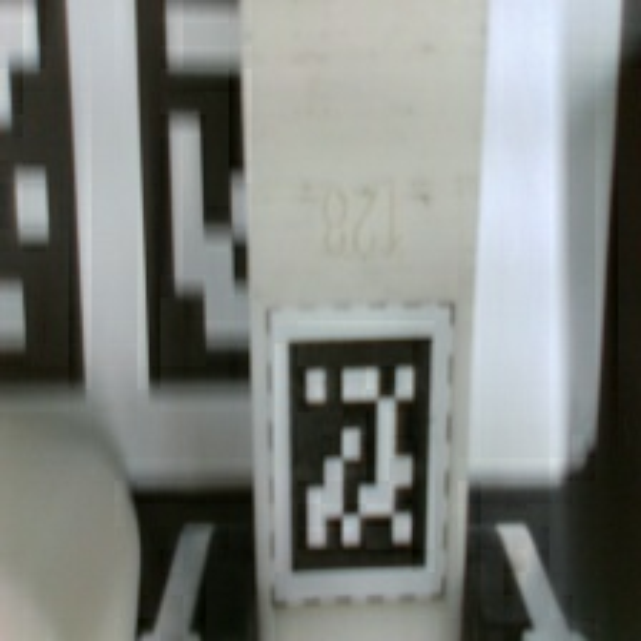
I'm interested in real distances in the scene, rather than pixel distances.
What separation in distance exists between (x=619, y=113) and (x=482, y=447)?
0.162ft

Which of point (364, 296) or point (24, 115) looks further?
point (24, 115)

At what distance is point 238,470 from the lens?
0.100 metres

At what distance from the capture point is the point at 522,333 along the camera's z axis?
0.100m

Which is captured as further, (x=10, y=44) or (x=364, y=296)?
(x=10, y=44)

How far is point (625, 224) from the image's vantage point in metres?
0.099

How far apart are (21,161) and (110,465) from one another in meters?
0.039

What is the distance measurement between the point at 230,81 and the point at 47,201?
4.0 cm

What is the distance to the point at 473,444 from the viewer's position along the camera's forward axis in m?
0.102

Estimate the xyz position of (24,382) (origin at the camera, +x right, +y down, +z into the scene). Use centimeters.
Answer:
(-6.4, 0.8, 9.6)

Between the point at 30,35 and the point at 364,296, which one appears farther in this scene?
the point at 30,35

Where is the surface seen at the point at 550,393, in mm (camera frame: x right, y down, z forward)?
(51, 10, 102)

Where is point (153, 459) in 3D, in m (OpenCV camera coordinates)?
(-0.038, 0.018, 0.099)

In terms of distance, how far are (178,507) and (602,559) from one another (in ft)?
0.323

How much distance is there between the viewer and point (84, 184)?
0.093 metres

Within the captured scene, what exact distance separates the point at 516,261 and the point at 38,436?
0.343 ft

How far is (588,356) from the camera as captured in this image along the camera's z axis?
101 millimetres

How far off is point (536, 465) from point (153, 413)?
0.086 meters

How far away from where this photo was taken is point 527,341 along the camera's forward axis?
0.101 meters

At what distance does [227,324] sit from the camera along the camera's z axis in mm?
97

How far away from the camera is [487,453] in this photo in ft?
0.337
